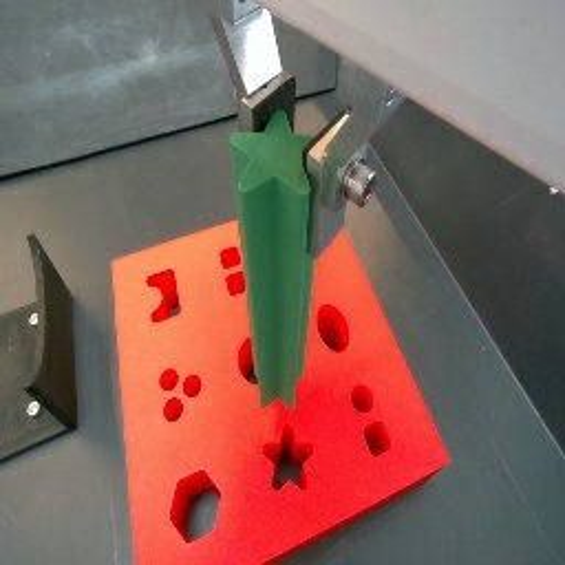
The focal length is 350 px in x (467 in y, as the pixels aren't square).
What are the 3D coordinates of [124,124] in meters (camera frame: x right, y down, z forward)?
(-0.210, -0.164, 0.474)

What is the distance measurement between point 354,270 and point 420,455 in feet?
0.444

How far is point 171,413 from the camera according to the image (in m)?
0.279

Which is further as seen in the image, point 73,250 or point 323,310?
point 73,250

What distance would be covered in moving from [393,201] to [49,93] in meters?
0.462

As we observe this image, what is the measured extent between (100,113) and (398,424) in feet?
1.525

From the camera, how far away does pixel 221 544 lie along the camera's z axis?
0.231 meters

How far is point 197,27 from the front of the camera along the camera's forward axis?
483 millimetres

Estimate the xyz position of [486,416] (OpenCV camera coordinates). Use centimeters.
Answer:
(20.1, 9.6, 32.6)

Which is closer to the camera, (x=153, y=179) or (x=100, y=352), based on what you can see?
(x=100, y=352)

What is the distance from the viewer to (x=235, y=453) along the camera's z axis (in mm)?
257

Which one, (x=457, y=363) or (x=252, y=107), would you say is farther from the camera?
(x=457, y=363)

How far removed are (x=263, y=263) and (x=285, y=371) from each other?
77 mm

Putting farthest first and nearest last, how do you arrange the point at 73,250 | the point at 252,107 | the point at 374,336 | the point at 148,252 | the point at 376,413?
the point at 73,250
the point at 148,252
the point at 374,336
the point at 376,413
the point at 252,107

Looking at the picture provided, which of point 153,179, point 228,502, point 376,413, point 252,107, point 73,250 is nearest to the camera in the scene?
point 252,107

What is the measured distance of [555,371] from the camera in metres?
0.311

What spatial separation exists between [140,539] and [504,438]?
0.317 metres

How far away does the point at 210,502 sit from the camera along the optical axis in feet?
0.936

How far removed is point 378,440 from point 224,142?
1.183 feet

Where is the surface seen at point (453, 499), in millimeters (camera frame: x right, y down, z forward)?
(152, 140, 292)

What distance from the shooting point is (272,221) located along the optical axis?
0.454 feet

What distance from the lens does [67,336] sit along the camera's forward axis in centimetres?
33.4

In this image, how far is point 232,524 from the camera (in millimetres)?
237
